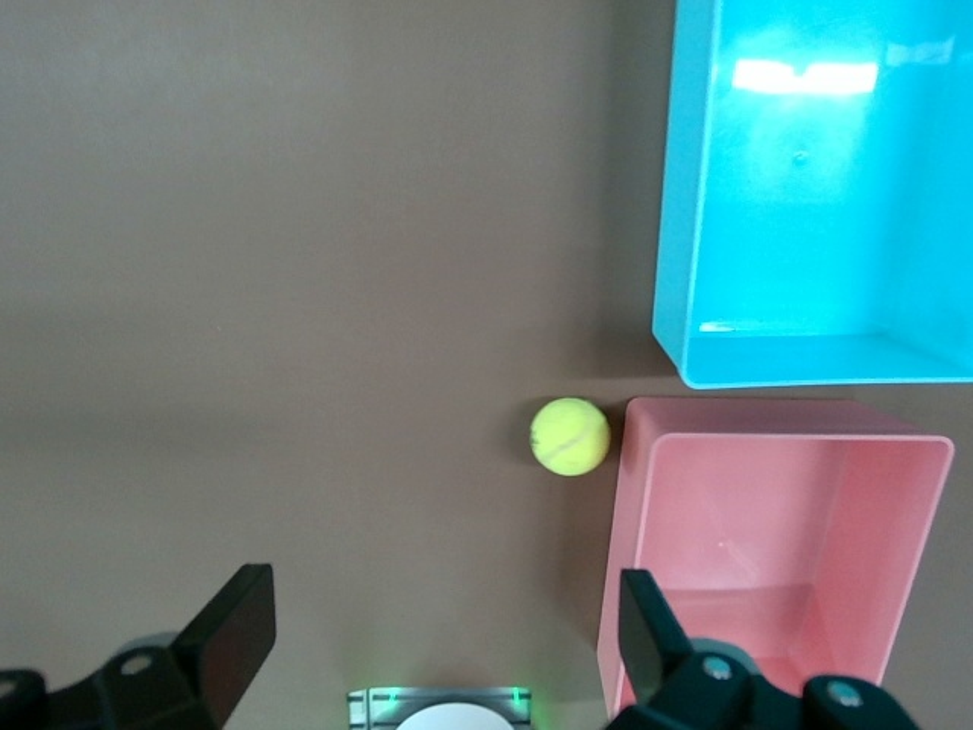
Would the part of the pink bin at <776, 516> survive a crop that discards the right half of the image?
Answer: no
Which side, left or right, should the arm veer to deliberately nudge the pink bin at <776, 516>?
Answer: right
